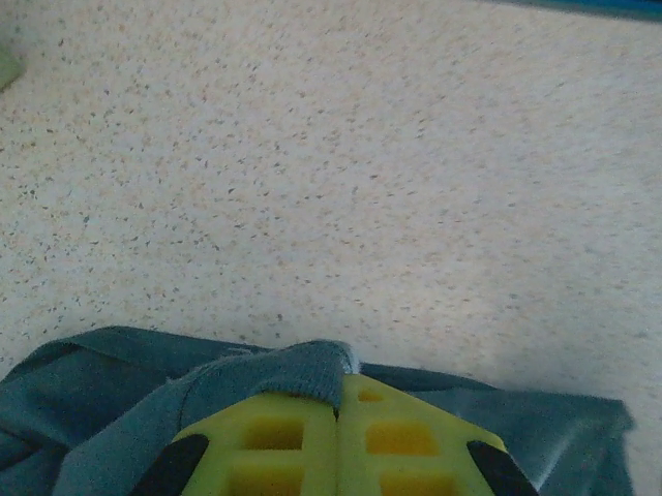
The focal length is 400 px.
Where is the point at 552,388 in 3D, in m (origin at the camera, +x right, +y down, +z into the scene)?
(0.158, 0.100, 0.284)

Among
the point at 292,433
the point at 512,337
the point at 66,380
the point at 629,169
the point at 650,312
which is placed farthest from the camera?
the point at 629,169

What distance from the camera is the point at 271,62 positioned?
297 millimetres

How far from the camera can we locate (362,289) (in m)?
0.28

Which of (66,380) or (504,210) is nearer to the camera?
(66,380)

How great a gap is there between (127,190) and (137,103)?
6.3 cm

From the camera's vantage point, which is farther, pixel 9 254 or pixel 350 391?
pixel 9 254

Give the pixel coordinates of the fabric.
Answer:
(301, 368)

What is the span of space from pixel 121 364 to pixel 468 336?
222mm

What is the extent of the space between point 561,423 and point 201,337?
228 mm

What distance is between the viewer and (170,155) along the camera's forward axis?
0.889 ft

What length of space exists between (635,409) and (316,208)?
27.5 centimetres

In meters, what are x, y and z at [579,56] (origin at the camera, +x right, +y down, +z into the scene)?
(0.218, -0.168, 0.349)

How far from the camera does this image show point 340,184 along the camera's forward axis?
287 millimetres

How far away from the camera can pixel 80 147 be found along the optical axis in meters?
0.26

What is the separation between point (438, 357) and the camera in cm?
27.5

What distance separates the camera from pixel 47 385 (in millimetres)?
214

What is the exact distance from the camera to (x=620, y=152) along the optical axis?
0.34 meters
